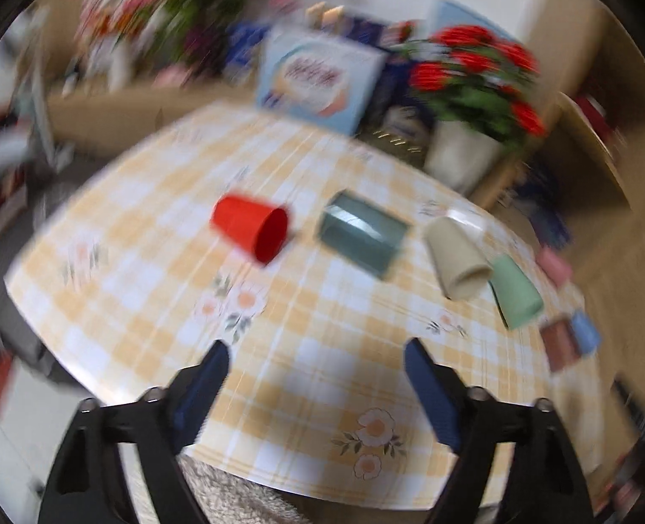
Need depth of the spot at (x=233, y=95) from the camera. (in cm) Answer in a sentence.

The spot at (x=233, y=95) has a depth from the camera of 62 cm.

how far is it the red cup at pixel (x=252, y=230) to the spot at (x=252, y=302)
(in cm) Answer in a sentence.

The spot at (x=252, y=302) lies at a distance from the red cup at pixel (x=252, y=230) of about 7 cm.

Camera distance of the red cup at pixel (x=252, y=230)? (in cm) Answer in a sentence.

In camera coordinates, the red cup at pixel (x=252, y=230) has a depth of 23 cm.

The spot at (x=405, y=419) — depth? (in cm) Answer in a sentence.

The spot at (x=405, y=419) sits 21 cm from the camera.

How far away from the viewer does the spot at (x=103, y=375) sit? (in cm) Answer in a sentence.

The camera sees the spot at (x=103, y=375) at a depth of 15 cm.

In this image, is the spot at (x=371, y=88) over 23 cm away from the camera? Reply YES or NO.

YES

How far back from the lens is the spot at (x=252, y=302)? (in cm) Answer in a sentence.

In this image, the depth of the spot at (x=252, y=302) is roughly 25 cm.

